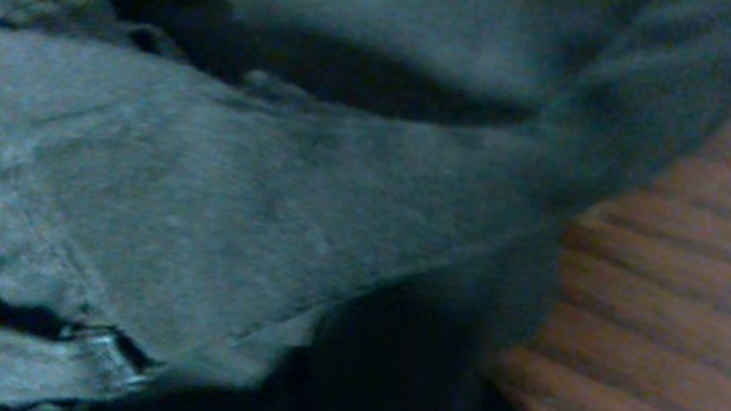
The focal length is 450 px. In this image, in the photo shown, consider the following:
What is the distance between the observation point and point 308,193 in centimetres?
10.4

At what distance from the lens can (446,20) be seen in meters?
0.111

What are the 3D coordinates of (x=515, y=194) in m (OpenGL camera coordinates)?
(0.032, 0.002, -0.096)

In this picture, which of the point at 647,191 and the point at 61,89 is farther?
the point at 61,89

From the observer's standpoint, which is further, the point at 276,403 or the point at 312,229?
the point at 312,229

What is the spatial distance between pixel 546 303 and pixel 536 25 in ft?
0.206

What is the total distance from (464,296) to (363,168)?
1.42 inches

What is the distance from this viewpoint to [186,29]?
5.23 inches

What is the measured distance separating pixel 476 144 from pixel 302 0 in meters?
0.066

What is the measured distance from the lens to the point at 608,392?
92 millimetres

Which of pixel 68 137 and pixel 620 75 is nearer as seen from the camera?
pixel 620 75

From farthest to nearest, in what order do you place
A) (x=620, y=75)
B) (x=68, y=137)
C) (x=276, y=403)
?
(x=68, y=137)
(x=620, y=75)
(x=276, y=403)

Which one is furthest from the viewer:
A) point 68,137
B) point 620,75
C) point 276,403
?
point 68,137

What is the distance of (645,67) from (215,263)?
10.2cm

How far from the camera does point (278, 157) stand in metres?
0.106

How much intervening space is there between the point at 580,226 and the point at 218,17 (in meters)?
0.114

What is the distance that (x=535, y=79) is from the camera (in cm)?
10.1

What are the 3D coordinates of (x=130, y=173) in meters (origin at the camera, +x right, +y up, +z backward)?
(-0.058, 0.008, -0.110)

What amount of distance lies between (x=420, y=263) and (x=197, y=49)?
3.56 inches

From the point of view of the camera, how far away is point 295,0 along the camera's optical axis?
126mm

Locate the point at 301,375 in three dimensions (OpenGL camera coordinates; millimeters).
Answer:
(-12, -33, -85)

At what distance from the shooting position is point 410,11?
0.114m

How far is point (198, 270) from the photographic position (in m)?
0.107
